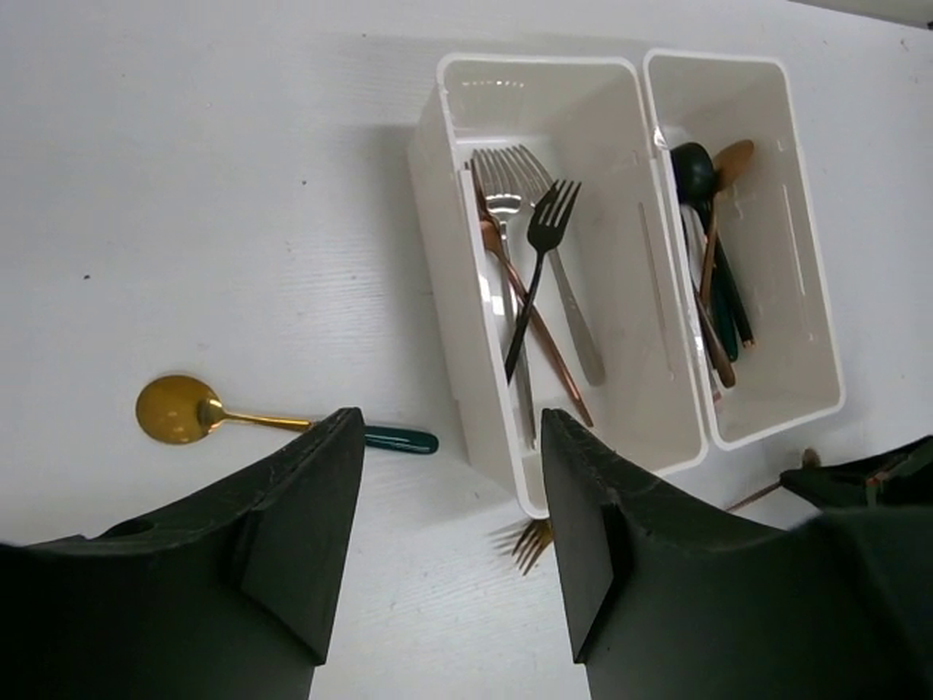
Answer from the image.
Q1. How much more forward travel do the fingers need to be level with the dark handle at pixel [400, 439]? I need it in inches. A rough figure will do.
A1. around 5 in

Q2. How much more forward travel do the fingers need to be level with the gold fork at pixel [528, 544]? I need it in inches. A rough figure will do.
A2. around 3 in

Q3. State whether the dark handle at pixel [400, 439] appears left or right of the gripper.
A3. left

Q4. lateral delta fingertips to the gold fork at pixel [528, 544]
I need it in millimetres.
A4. right by 49 mm

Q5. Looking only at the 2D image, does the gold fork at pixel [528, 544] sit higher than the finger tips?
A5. no

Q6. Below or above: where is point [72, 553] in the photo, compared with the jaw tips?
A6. below

